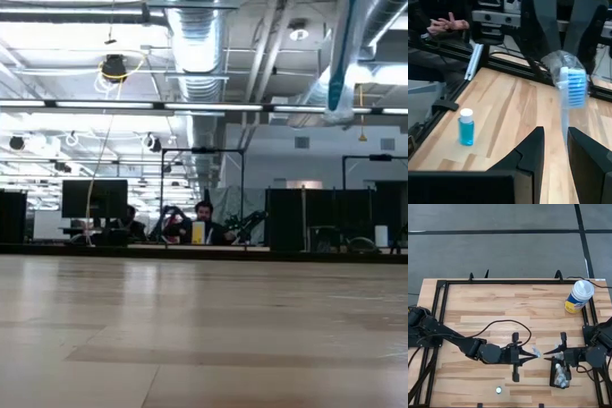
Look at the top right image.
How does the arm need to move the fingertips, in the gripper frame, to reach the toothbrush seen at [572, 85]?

0.011 meters to the right, then 0.025 meters up, then 0.017 meters forward.

